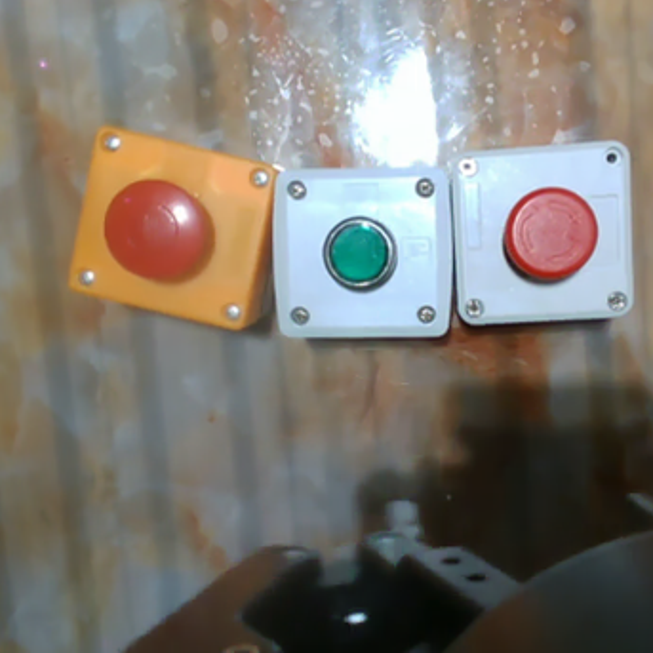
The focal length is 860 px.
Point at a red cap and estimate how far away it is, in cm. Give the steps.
Position in the image: (551, 233)
Opposite edges: (517, 267), (583, 201)
Apparent span = sqrt((583 - 517)**2 + (267 - 201)**2) = 93 px
Actual span ~ 3.5 cm
Depth = focal length * actual span / apparent span = 860 * 3.5 / 93 = 32.4 cm
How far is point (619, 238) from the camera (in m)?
0.352
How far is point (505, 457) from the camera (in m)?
0.434
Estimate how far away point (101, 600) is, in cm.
45.0
